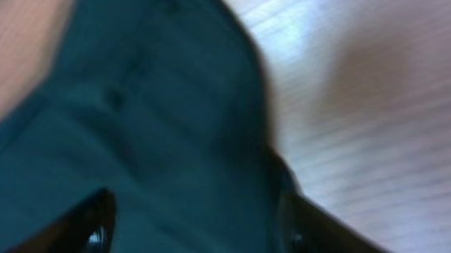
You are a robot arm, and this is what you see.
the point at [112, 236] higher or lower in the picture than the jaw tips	lower
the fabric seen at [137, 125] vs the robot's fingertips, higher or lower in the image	higher
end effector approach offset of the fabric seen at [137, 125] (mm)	141
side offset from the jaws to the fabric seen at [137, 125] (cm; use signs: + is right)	-5.4
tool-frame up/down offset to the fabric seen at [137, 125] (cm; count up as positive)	-4.6
